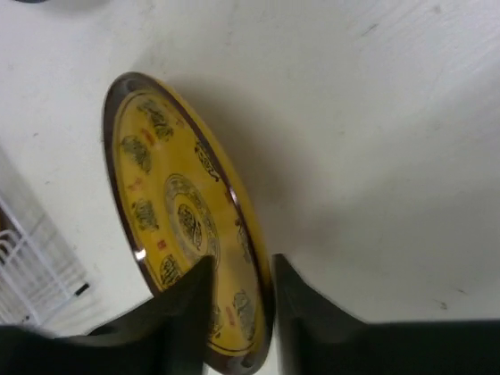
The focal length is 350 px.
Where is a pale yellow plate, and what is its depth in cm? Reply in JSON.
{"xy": [181, 200], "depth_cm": 17.7}
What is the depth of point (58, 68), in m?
0.211
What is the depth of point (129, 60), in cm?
17.8
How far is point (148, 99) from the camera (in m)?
0.152
